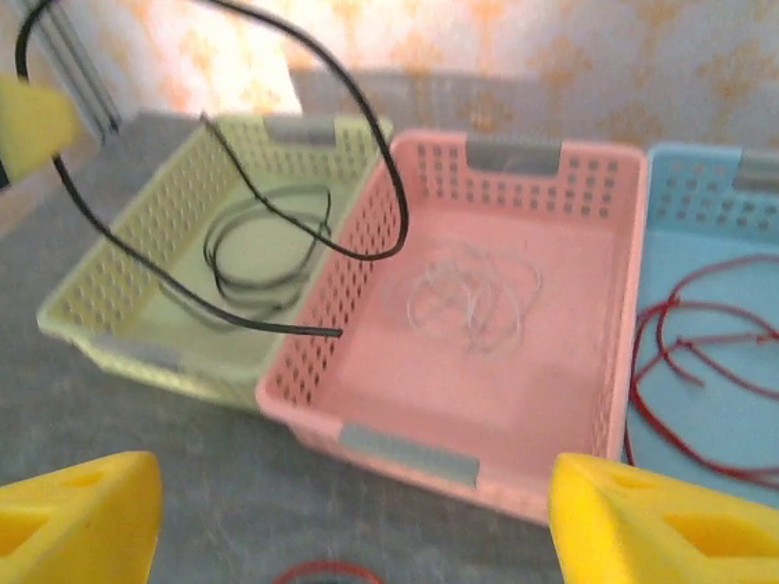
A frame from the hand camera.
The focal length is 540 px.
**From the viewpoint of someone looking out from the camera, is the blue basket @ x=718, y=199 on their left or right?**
right

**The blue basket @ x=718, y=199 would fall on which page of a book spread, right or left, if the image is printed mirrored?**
left

